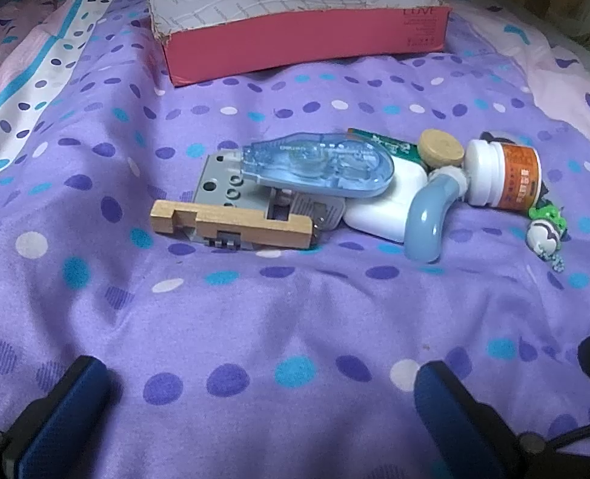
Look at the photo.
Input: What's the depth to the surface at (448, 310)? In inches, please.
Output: 4.9
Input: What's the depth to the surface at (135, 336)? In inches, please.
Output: 4.3
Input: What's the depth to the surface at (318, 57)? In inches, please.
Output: 11.3
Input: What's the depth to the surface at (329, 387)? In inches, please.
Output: 4.0
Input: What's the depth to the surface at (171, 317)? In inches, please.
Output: 4.5
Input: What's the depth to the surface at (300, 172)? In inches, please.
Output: 6.9
